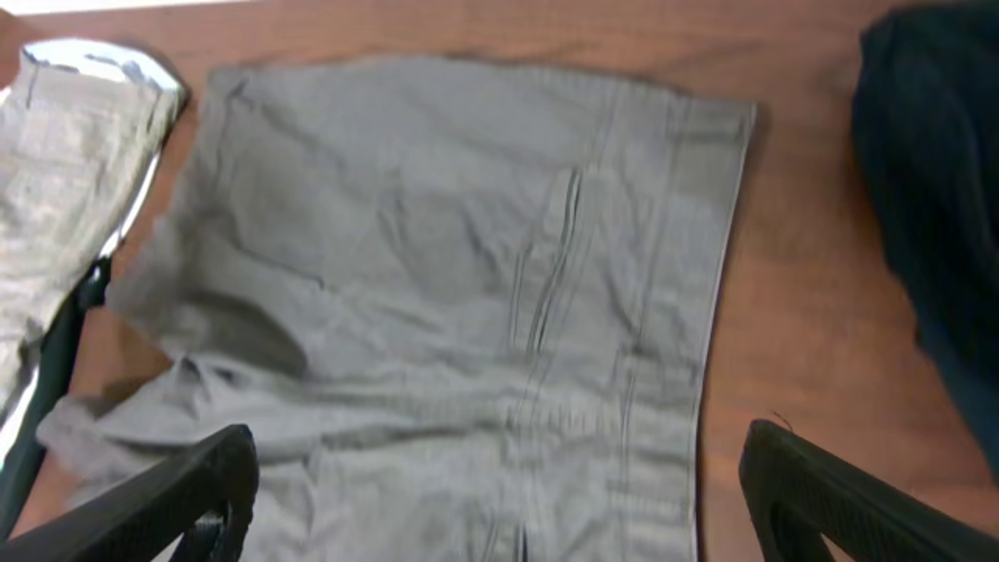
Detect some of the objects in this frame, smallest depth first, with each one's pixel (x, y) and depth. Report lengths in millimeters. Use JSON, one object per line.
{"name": "dark teal cloth", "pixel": [926, 117], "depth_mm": 248}
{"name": "light gray cloth", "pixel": [450, 309], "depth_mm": 373}
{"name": "light gray cloth", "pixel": [75, 150], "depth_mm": 533}

